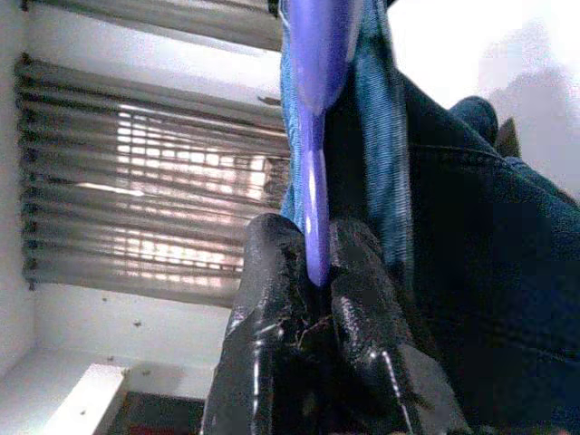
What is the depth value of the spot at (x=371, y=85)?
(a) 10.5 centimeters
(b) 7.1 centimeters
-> (a) 10.5 centimeters
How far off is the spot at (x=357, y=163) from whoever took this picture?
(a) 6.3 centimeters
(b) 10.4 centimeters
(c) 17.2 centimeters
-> (b) 10.4 centimeters
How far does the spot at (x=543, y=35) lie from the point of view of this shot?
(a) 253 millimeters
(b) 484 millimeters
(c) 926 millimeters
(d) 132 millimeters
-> (a) 253 millimeters
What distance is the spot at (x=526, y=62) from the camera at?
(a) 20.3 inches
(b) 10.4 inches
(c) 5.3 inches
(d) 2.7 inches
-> (b) 10.4 inches
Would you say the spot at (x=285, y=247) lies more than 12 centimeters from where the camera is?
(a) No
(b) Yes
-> (a) No
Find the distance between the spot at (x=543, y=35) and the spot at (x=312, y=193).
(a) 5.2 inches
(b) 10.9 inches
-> (b) 10.9 inches
